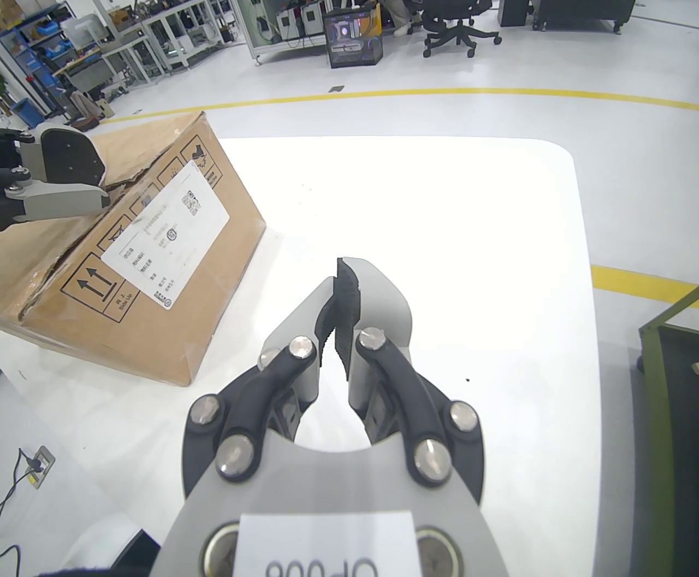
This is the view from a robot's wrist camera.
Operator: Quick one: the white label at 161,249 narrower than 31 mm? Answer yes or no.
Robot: No.
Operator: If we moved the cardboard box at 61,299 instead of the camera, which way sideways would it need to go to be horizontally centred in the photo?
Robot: Right.
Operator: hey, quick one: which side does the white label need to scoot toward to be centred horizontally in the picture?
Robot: Right.
